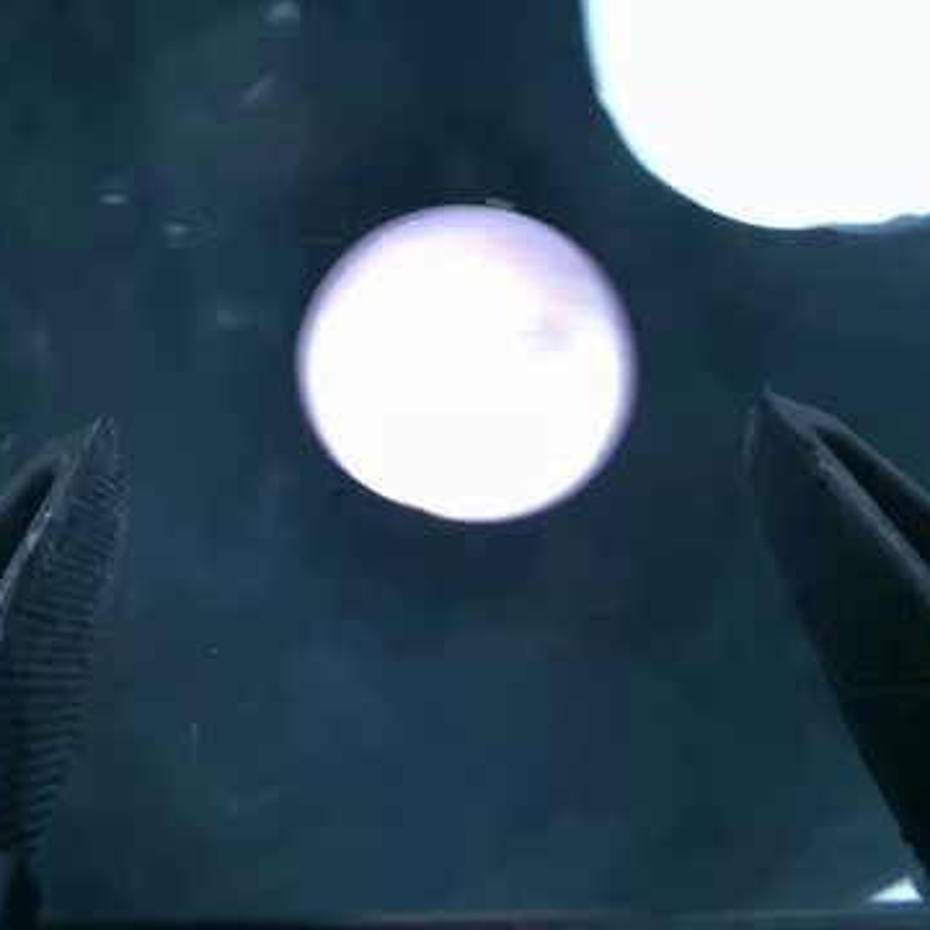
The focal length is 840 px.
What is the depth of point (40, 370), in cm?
19.0
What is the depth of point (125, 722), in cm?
22.7
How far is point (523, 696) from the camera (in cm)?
24.5
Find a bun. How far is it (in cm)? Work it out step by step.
Position in the image: (466, 362)
Endpoints: (321, 285), (617, 440)
Span in the image = sqrt((617 - 321)**2 + (440 - 285)**2) = 334 px
Physical span ~ 7.2 cm
Distance from the camera = focal length * physical span / span in the image = 840 * 7.2 / 334 = 18.1 cm
